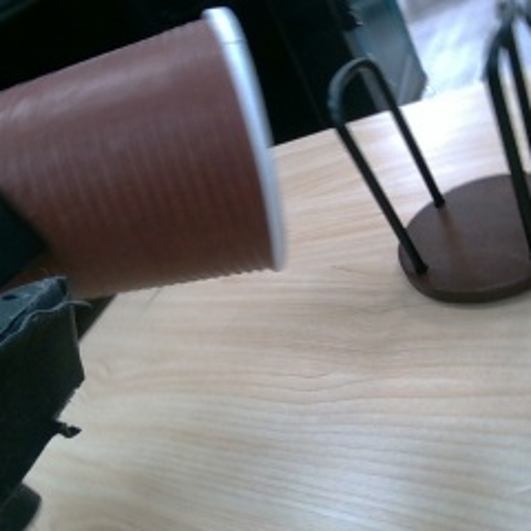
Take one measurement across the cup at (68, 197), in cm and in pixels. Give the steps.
Physical size ≈ 6.5 cm
Opposite edges: (47, 76), (86, 296)
Size in pixels = √((86 − 47)² + (296 − 76)²) = 223 px
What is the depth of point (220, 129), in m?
0.13
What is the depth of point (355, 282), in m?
0.34
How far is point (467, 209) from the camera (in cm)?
31.3
